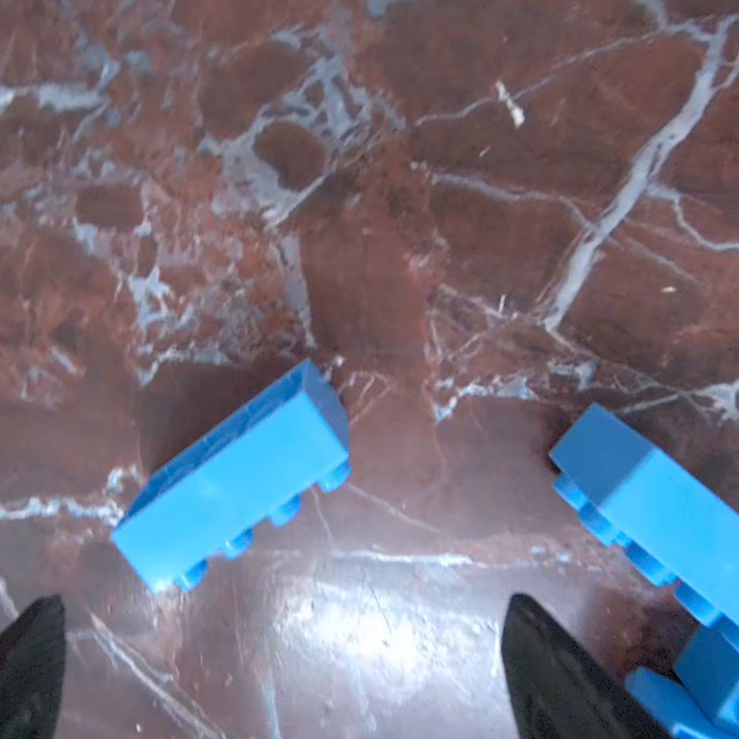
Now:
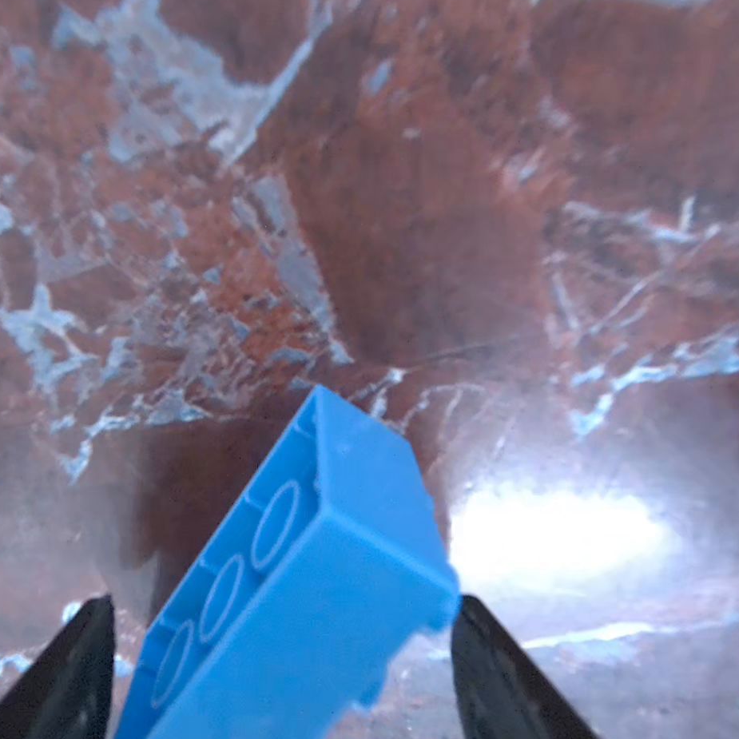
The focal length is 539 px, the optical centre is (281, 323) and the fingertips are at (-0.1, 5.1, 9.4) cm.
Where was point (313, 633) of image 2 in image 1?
[266, 460]
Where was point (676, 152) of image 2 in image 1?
[497, 270]
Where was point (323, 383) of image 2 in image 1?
[298, 357]
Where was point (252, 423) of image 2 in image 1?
[252, 373]
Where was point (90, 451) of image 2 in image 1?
[156, 370]
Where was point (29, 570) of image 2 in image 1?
[97, 440]
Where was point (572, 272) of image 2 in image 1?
[440, 322]
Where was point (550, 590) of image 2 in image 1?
[407, 519]
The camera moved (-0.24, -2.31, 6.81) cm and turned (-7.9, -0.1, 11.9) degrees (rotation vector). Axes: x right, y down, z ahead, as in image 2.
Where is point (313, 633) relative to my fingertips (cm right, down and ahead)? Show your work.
Same point in image 1: (266, 460)
Lens distortion: small
Corrected for the turn = (266, 460) rotated by (7.9, 0.1, -11.9) degrees = (288, 384)
Parallax in y = 384 - 633 = -249 px
Pixels from centre = 384 - 323 = 61 px
Depth = (focal length × move down - pixels from centre × move ahead) / parallax = (539 × (-2.31) - 61 × 6.81) / (-249) = (-1245.09 - 415.41) / (-249) = -1660.5 / (-249) = 6.7 cm
Right of the camera ≈ 0.4 cm
Down from the camera ≈ 3.6 cm
Offset = (right, down, depth) - fingertips = (0.4, 3.6, 6.7) - (-0.1, 5.1, 9.4) = (0.5, -1.5, -2.7) cm
Between the fingers? no
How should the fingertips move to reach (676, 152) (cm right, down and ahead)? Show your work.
Same point in image 1: (497, 270)
Lens distortion: small
Corrected for the turn = (497, 270) rotated by (7.9, 0.1, -11.9) degrees = (481, 149)
Parallax in x = 481 - 676 = -195 px
Pixels from centre = 481 - 281 = 200 px
Depth = (focal length × move right - pixels from centre × move ahead) / parallax = (539 × (-0.24) - 200 × 6.81) / (-195) = (-129.36 - 1362) / (-195) = -1491.36 / (-195) = 7.6 cm
Right of the camera = (x - centre x) × depth / focal length = (676 - 281) × 7.6 / 539 = 5.6 cm
Down from the camera = (y - centre y) × depth / focal length = (152 - 323) × 7.6 / 539 = -2.4 cm
Offset = (right, down, depth) - fingertips = (5.6, -2.4, 7.6) - (-0.1, 5.1, 9.4) = (5.7, -7.5, -1.8) cm
Between the fingers? no
